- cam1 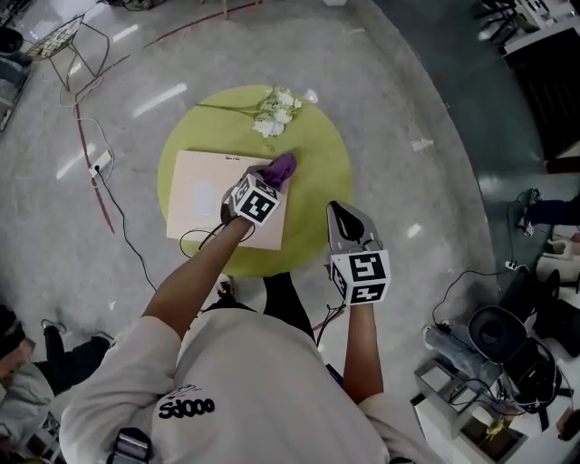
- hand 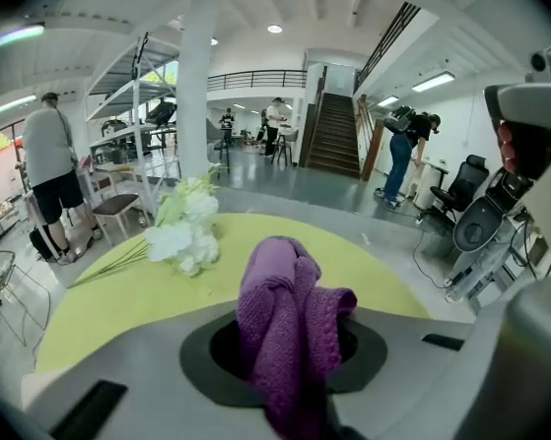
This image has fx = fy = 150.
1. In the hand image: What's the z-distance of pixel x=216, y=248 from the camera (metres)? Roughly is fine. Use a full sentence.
Looking through the camera, pixel x=216, y=248 is about 0.2 metres away.
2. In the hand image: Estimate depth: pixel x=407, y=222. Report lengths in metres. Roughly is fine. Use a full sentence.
The camera's distance to pixel x=407, y=222 comes out to 1.4 metres.
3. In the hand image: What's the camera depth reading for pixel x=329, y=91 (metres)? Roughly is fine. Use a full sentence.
By my estimate, pixel x=329, y=91 is 4.9 metres from the camera.
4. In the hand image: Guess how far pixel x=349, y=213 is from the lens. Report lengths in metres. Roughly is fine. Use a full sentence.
From the lens, pixel x=349, y=213 is about 1.4 metres away.
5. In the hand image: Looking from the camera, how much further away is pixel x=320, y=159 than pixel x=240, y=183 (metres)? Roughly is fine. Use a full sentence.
Along the optical axis, pixel x=320, y=159 is offset behind pixel x=240, y=183 by 1.2 metres.
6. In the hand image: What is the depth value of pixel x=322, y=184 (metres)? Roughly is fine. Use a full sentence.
From the lens, pixel x=322, y=184 is about 2.2 metres away.
